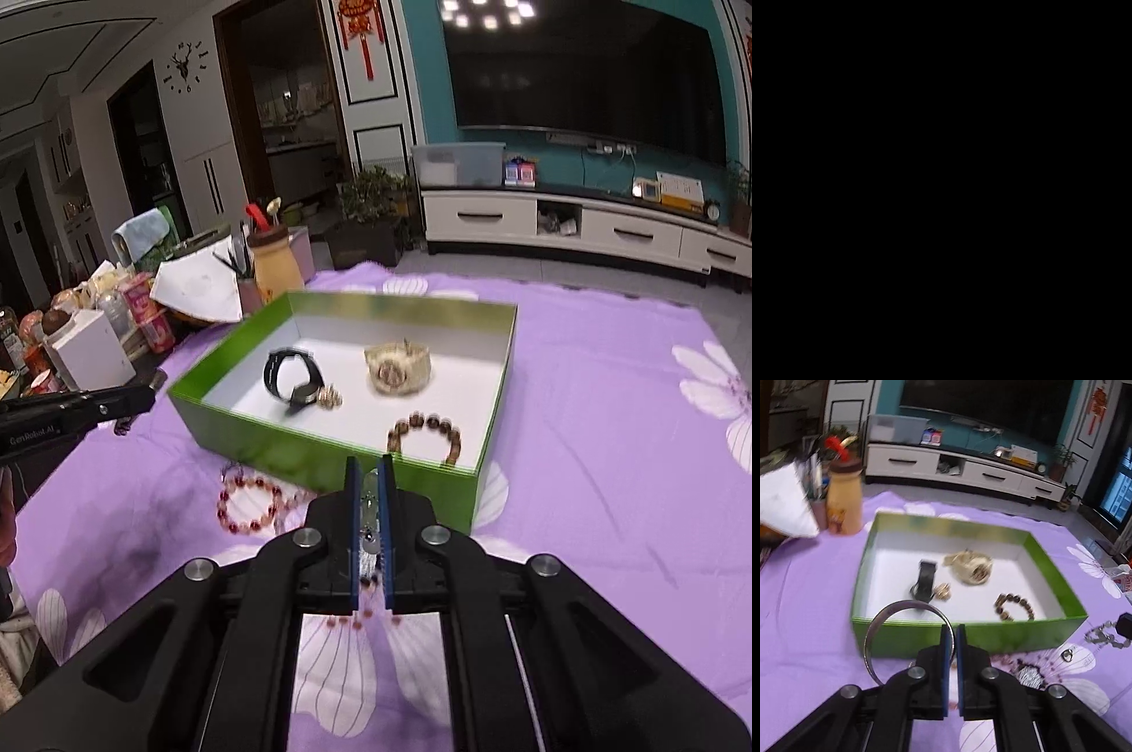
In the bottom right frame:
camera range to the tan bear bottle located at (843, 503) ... 335 millimetres
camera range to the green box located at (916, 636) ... 197 millimetres
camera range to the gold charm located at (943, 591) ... 308 millimetres
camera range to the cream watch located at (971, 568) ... 326 millimetres
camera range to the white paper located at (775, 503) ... 284 millimetres
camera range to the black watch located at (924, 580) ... 250 millimetres
